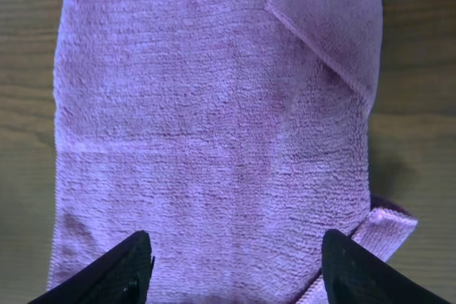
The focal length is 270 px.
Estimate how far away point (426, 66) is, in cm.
17.5
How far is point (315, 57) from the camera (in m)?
0.18
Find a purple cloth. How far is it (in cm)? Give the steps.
Pixel: (215, 89)
Endpoints: (57, 152), (366, 152)
Size in pixels = 366 - 57 = 309 px
Actual size ≈ 23.5 cm
Depth = focal length × actual size / size in pixels = 270 × 23.5 / 309 = 20.5 cm
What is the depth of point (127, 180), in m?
0.21
